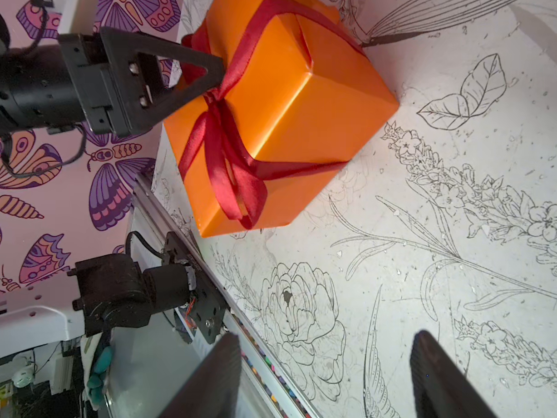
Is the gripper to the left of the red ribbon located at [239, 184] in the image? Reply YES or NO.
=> NO
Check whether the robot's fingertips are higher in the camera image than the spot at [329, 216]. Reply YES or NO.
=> NO
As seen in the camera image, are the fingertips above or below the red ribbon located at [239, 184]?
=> below
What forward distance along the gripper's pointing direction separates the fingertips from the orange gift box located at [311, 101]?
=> 14.1 centimetres
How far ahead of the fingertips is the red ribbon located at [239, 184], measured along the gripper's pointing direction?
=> 13.9 centimetres
